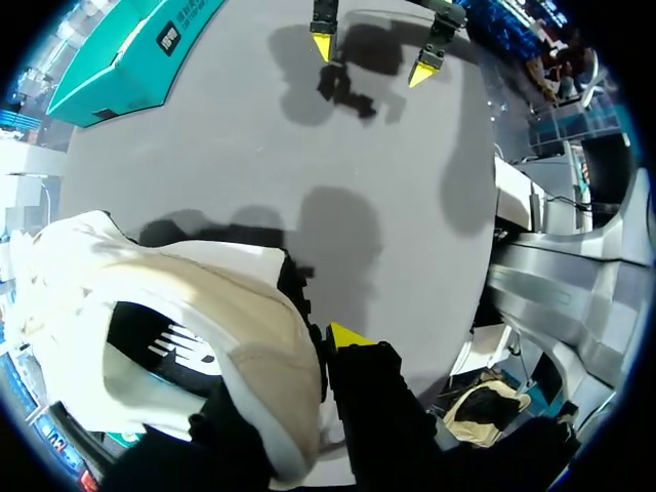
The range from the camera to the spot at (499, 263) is 528mm.
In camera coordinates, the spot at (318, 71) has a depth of 255mm.
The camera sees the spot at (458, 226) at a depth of 304mm.
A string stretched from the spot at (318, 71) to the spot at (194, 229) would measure 301mm.
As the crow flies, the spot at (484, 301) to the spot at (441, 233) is 564mm.
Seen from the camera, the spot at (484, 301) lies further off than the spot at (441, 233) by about 308mm.
